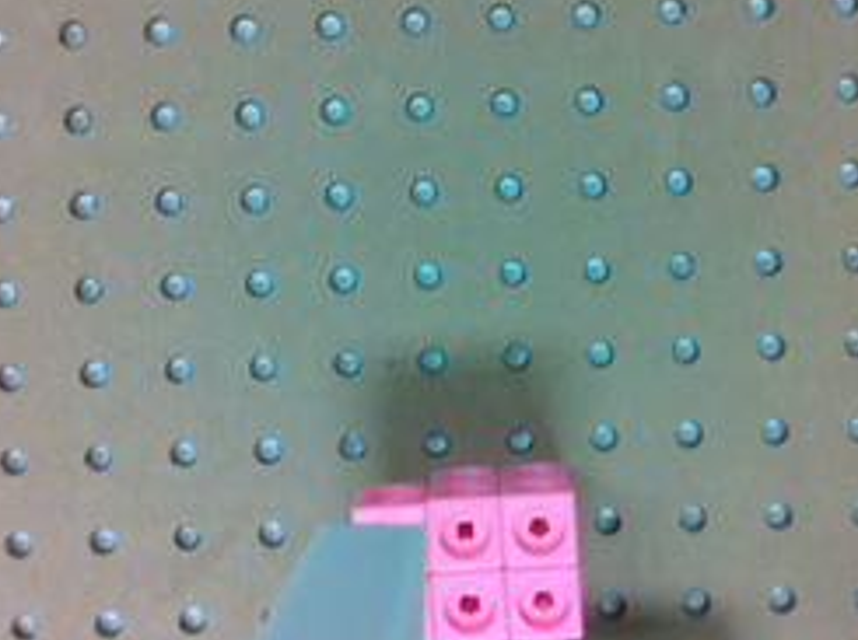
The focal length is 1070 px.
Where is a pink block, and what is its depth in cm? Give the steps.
Position in the image: (537, 491)
Endpoints: (502, 517), (575, 512)
Apparent span = sqrt((575 - 502)^2 + (517 - 512)^2) = 73 px
True span ≈ 1.9 cm
Depth = focal length * true span / apparent span = 1070 * 1.9 / 73 = 27.8 cm
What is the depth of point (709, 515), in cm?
31.4
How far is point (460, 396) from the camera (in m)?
0.313
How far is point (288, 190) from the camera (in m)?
0.312
